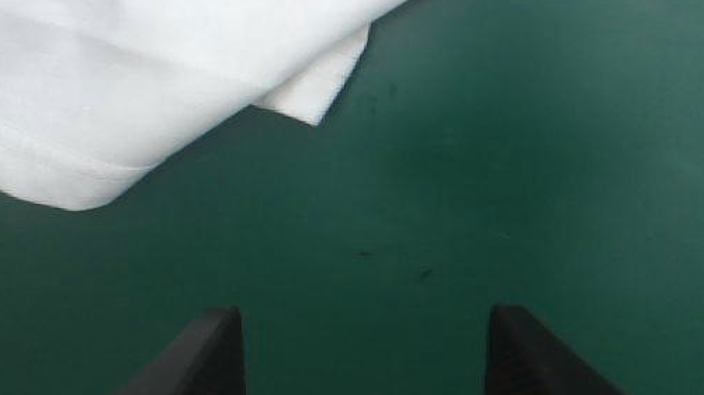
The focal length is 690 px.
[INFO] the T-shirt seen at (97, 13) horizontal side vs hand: left
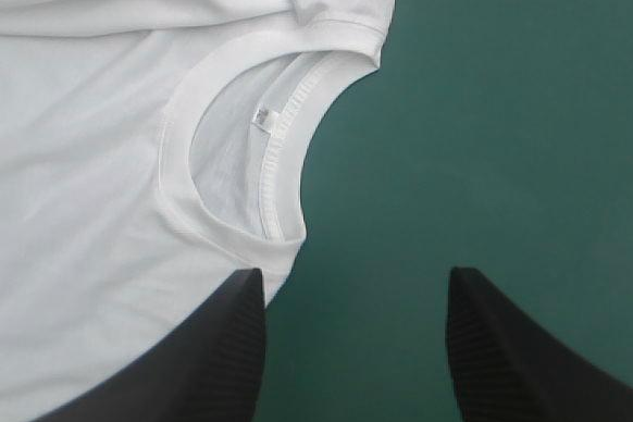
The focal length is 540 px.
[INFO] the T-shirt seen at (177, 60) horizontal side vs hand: left
